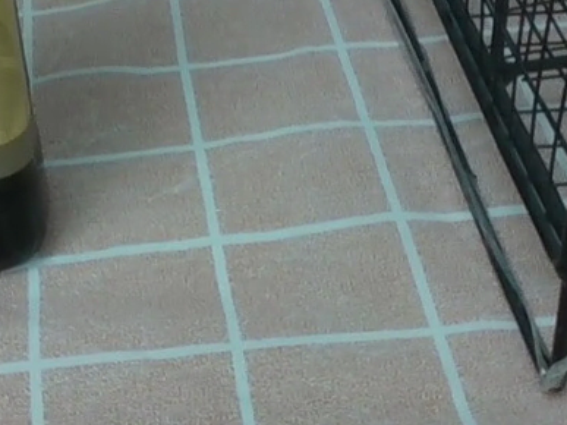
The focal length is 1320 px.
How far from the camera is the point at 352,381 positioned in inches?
13.34

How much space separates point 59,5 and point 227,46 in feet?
0.224

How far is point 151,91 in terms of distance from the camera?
435 millimetres

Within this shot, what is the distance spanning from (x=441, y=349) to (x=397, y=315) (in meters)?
0.016

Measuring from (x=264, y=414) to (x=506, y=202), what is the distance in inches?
4.11

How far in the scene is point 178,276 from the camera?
0.368 m

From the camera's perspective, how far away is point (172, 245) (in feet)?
1.238

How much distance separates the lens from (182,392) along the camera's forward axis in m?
0.336

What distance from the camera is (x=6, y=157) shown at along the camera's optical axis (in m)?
0.340

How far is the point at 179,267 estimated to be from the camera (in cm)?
37.1

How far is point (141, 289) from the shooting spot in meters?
0.364

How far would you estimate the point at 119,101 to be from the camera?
431mm

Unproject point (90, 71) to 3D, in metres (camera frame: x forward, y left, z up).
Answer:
(0.444, 0.065, 0.048)

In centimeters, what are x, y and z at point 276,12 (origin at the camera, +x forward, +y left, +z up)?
(47.1, 0.3, 7.1)

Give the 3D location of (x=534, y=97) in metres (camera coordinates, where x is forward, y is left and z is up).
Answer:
(0.401, -0.073, 0.034)

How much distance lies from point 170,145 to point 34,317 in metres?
0.083

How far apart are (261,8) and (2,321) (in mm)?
171
